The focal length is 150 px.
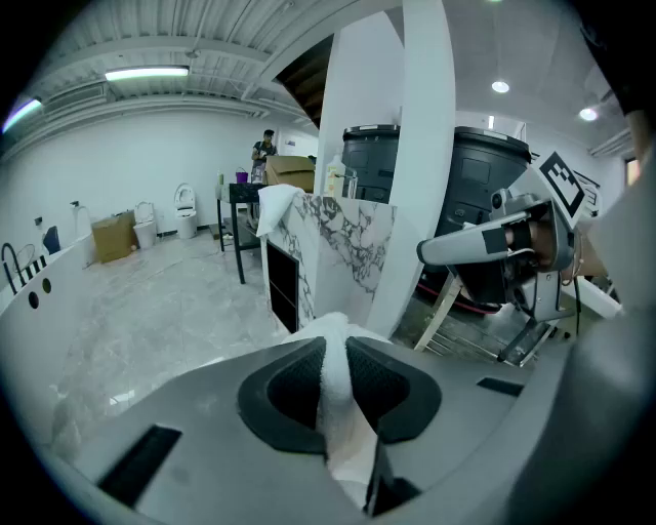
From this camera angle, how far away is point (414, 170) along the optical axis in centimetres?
56.5

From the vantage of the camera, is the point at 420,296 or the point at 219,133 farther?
the point at 219,133

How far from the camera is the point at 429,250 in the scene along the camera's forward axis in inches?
5.05

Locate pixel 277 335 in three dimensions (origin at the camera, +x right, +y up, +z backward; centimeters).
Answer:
(-33.5, -45.2, -85.6)

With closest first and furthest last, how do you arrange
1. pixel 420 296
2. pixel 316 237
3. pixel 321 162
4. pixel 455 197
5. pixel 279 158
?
1. pixel 316 237
2. pixel 455 197
3. pixel 420 296
4. pixel 321 162
5. pixel 279 158

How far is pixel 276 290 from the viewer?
703 millimetres

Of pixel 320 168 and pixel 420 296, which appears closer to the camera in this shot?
pixel 420 296

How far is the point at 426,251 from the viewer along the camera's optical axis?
0.131 metres

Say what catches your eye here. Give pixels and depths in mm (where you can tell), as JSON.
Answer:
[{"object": "towel", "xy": [337, 410]}, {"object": "marble-patterned cabinet", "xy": [337, 246], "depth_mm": 466}]

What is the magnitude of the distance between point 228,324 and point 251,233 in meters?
1.003

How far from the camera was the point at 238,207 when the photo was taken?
3.256 m

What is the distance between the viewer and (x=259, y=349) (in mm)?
753

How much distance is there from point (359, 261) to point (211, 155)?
3.670 metres

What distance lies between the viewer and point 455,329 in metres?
0.696

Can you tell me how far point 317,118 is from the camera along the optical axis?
221.3cm

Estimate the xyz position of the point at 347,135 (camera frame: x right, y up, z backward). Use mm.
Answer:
(115, 933, -961)

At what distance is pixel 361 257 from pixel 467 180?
75.0cm

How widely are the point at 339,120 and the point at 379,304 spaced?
1.418m
